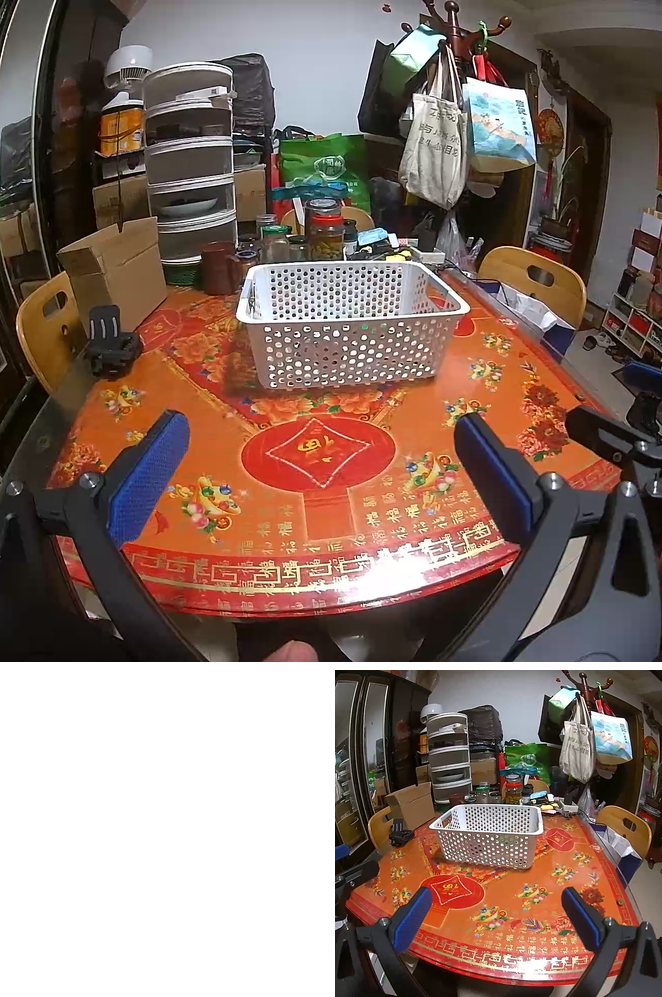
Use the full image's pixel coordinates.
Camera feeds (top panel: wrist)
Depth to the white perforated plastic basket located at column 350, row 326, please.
14.5 in

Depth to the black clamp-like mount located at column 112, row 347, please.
16.6 in

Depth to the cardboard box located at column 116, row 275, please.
18.7 in

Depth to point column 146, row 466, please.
3.1 in

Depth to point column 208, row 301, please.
26.5 in

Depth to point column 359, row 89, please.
50.8 in

